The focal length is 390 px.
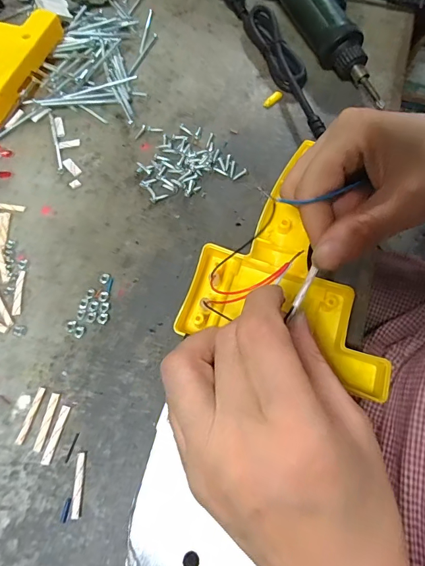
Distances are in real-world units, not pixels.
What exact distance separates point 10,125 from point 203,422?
312 mm

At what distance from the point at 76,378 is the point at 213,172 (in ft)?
0.580

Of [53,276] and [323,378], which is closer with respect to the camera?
[323,378]

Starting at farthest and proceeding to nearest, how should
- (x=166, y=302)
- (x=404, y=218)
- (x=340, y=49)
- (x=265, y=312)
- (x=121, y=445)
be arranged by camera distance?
(x=340, y=49) > (x=166, y=302) > (x=121, y=445) > (x=404, y=218) > (x=265, y=312)

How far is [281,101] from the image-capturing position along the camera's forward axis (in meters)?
0.333

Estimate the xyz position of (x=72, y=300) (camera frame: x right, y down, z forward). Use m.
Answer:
(-0.095, 0.008, 0.276)

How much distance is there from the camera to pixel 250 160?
312 millimetres

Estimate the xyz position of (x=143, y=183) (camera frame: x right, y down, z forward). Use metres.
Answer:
(-0.054, -0.083, 0.303)

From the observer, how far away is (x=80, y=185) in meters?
0.309

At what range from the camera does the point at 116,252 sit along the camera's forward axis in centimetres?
28.7

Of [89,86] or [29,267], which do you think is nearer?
[29,267]

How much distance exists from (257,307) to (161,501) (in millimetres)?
126

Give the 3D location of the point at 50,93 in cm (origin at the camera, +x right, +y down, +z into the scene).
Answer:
(-15.1, -18.1, 34.4)

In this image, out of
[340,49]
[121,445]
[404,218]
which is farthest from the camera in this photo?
[340,49]

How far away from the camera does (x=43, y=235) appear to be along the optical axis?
0.294m

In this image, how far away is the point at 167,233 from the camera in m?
0.290

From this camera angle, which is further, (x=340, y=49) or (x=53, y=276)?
(x=340, y=49)

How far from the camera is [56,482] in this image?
0.788 ft

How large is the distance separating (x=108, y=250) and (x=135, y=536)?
16.8 centimetres

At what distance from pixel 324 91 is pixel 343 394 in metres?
0.288

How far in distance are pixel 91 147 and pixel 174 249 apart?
12.5 cm

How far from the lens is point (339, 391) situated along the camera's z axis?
18.0cm

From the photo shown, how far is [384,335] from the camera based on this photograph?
431mm
